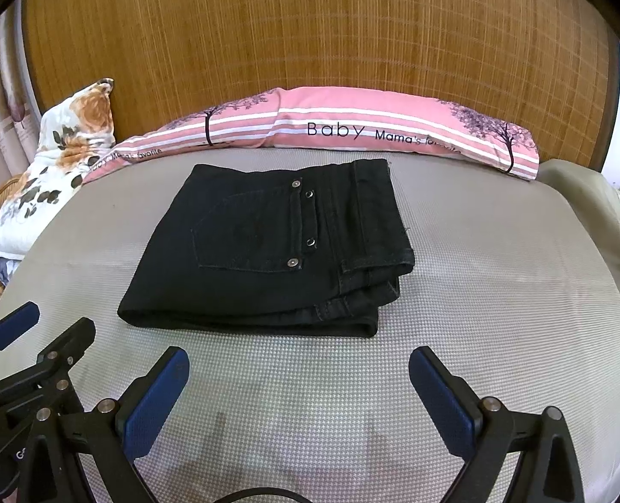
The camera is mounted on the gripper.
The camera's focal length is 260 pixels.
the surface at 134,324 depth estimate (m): 0.215
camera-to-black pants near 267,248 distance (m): 0.244
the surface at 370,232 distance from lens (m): 0.215
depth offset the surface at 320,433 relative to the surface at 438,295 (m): -0.079
